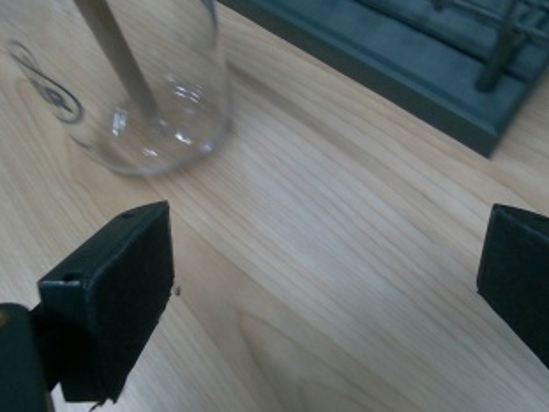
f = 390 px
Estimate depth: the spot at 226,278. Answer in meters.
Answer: ~0.142 m
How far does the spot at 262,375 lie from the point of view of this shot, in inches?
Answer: ~4.8 in
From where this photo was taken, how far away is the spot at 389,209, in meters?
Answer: ~0.154 m
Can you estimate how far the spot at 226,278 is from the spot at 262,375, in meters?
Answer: ~0.036 m
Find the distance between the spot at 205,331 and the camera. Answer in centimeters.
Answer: ~13.2 cm
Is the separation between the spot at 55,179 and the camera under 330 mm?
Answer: Yes
